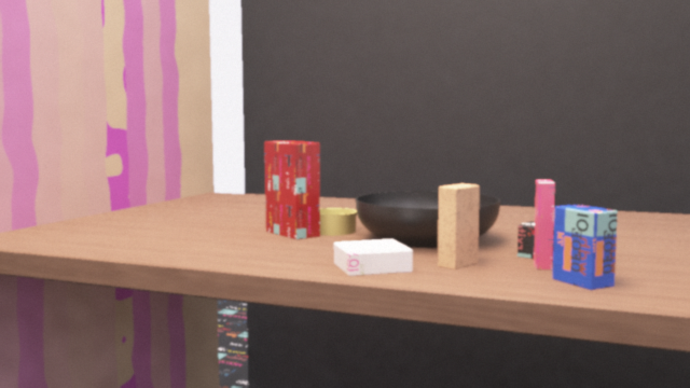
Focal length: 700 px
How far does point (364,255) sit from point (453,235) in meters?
0.091m
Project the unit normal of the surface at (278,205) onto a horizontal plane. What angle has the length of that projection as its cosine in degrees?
0°
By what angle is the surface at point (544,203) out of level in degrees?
90°
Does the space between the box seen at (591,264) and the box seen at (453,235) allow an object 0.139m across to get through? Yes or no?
No
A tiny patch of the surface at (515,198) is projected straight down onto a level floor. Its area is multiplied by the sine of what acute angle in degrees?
0°
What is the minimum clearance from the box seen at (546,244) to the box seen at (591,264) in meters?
0.028m
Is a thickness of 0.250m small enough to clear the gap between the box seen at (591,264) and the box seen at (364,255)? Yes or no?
No
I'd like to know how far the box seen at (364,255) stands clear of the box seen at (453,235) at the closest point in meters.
0.033m
